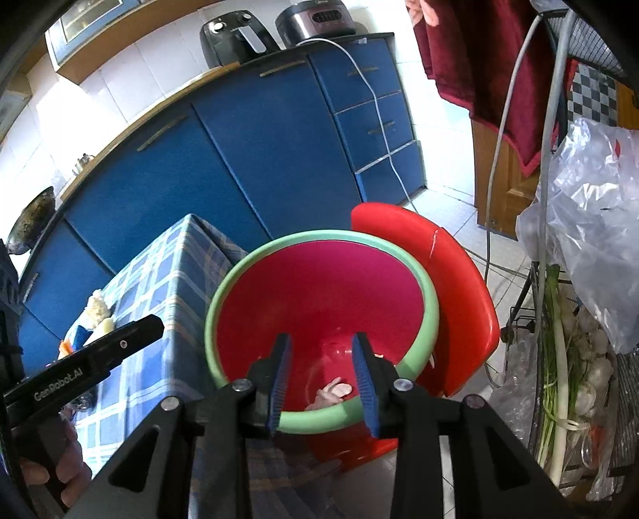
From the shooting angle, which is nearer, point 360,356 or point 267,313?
point 360,356

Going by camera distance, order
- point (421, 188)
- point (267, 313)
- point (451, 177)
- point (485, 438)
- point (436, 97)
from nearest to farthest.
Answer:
1. point (485, 438)
2. point (267, 313)
3. point (436, 97)
4. point (451, 177)
5. point (421, 188)

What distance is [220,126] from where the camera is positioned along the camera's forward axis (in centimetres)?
52.9

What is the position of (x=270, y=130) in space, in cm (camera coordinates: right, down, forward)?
(-14.5, -42.5, 60.9)

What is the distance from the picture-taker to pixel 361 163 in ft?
2.750

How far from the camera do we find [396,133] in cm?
85.0

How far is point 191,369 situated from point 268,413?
169 mm

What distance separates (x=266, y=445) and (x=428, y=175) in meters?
1.211

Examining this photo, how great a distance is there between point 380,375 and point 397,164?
1.030 metres

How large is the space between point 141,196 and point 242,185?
298mm

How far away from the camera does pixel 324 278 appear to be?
364 mm

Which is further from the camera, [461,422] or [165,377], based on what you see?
[165,377]

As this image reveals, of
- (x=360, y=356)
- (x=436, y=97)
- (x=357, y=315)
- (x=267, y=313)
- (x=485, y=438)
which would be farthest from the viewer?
(x=436, y=97)

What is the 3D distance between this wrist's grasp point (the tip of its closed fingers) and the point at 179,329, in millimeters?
166

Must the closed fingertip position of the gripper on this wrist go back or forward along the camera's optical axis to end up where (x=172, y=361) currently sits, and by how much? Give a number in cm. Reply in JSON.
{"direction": "forward", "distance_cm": 4.8}

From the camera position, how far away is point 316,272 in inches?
14.07

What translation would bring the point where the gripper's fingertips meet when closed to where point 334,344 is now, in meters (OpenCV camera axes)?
(0.026, 0.091, 0.319)

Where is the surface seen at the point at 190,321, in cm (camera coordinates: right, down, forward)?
(-14.2, 4.9, 23.8)

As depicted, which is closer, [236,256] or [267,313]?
[267,313]

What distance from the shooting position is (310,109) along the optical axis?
636mm

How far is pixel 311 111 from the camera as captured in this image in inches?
25.21

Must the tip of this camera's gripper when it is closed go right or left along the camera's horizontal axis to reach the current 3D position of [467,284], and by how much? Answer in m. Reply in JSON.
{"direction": "right", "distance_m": 0.141}

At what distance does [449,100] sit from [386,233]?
1.345ft

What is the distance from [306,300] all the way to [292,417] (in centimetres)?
23.5

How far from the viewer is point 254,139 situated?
60.0 centimetres

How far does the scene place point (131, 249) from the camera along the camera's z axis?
0.543m

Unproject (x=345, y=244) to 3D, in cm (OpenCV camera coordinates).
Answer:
(3.3, -4.3, 32.0)
